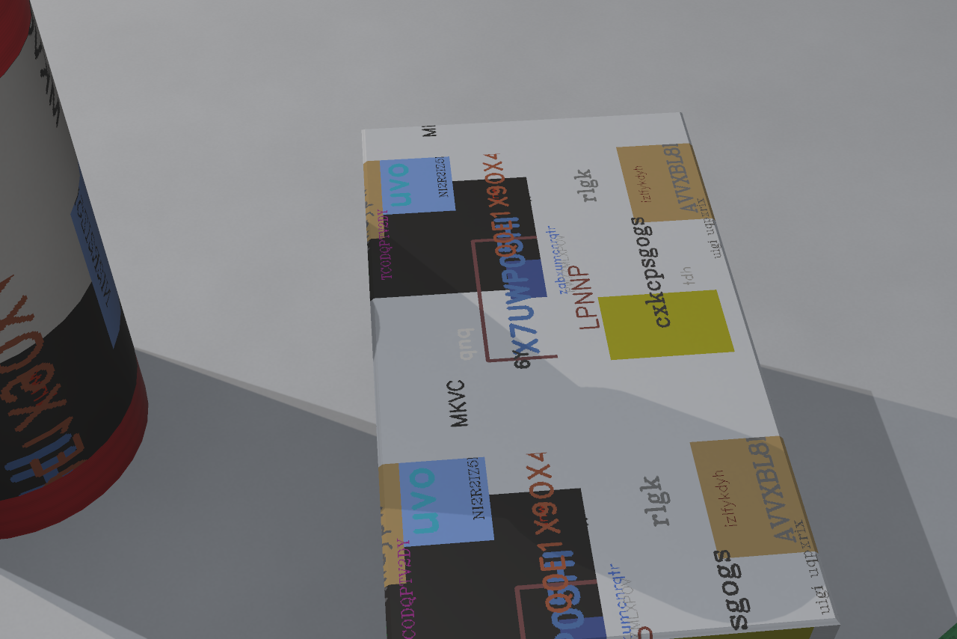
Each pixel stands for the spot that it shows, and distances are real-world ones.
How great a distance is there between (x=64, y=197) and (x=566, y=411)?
11.0cm

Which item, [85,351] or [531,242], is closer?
[531,242]

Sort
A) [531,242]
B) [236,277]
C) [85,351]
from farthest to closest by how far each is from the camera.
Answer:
1. [236,277]
2. [85,351]
3. [531,242]

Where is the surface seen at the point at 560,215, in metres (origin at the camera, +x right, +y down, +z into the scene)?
(0.017, -0.021, 0.259)

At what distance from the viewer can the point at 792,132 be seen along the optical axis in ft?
1.295

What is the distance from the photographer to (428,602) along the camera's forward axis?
0.658ft

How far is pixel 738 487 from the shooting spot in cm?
21.6

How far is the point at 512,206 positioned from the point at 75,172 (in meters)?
0.090

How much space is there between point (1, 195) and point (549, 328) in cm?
10.4

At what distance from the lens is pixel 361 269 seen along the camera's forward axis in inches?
13.96

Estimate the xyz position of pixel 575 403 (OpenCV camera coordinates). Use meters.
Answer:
(0.017, 0.015, 0.227)

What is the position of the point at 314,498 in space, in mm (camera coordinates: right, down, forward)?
(-39, 43, 304)

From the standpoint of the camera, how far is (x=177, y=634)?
28.1 cm

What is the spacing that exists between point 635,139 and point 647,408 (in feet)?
0.240

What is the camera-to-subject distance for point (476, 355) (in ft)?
0.769

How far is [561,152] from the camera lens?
0.272m

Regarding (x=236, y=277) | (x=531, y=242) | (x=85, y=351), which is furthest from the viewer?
(x=236, y=277)

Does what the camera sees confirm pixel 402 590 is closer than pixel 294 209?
Yes

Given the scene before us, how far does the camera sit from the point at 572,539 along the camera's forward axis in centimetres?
20.8

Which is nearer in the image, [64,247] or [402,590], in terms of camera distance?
[402,590]

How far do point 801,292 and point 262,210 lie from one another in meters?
0.155

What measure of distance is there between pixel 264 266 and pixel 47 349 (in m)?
0.098

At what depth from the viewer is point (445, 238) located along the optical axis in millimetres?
255
